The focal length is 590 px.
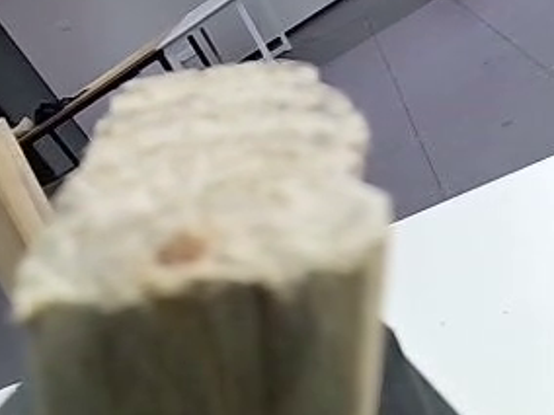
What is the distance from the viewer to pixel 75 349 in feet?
0.170

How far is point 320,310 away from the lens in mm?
52

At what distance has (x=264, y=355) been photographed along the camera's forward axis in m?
0.052

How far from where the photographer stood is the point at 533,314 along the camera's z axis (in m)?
0.325

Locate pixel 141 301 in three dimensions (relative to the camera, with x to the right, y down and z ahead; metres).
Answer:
(-0.012, 0.008, 0.051)

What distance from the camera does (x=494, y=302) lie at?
34.6cm

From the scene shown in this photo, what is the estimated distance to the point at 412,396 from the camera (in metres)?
0.072

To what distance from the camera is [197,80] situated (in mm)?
83

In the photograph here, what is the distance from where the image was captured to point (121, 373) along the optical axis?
5.2 cm

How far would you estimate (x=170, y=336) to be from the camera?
5.1 cm

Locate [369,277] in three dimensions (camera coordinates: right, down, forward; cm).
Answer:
(0.8, 0.6, 5.4)
